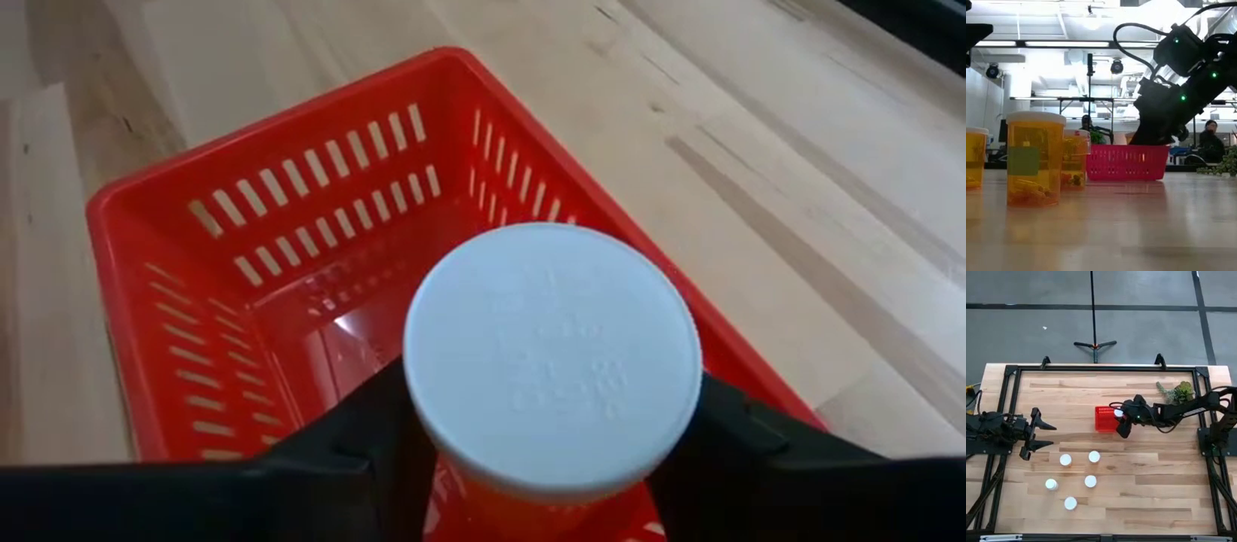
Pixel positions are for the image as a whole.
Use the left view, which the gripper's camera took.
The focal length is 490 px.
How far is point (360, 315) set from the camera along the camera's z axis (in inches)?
6.56

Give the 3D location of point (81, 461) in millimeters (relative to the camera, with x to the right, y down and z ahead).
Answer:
(-125, 57, 148)

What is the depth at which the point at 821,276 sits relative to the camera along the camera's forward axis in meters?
0.172

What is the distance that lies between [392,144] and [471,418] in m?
0.113

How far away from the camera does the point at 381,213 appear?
0.571 ft

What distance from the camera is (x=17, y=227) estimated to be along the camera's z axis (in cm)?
19.3

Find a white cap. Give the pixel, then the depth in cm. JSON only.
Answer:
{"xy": [552, 357], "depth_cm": 7.1}

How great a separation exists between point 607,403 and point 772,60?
0.761 ft

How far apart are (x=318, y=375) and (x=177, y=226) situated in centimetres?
6.0

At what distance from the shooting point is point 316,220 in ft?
0.533

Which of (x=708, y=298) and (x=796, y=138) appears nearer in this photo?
(x=708, y=298)

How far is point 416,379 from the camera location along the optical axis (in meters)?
0.070

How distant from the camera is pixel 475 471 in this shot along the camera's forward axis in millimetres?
64

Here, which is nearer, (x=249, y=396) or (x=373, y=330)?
(x=249, y=396)

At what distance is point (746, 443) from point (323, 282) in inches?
5.68

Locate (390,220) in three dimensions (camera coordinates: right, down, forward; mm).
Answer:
(-37, -19, 177)

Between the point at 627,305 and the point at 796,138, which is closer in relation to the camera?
the point at 627,305

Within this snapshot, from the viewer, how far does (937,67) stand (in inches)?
8.79
